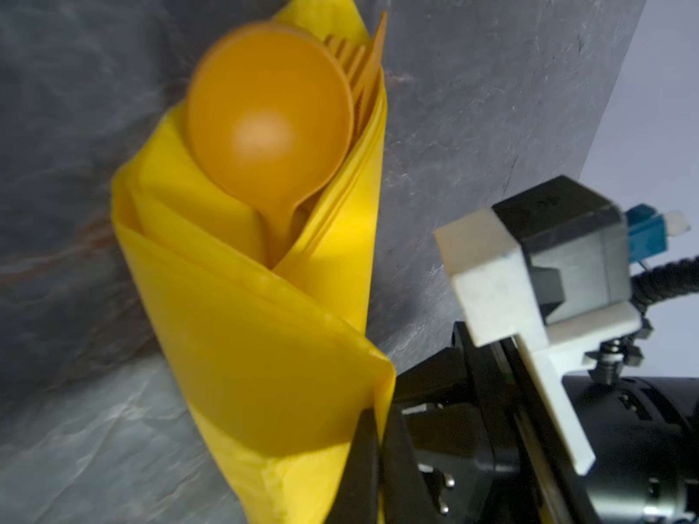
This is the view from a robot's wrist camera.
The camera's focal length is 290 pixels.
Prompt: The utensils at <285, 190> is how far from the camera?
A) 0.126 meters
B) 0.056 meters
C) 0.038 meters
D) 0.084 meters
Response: D

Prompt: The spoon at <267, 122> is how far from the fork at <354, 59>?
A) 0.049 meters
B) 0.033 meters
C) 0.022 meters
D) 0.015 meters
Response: B

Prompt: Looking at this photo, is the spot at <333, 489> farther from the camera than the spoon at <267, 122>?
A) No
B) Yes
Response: B

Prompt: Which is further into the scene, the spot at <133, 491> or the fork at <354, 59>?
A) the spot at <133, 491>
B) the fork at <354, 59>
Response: A

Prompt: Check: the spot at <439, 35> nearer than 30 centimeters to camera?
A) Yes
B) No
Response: A

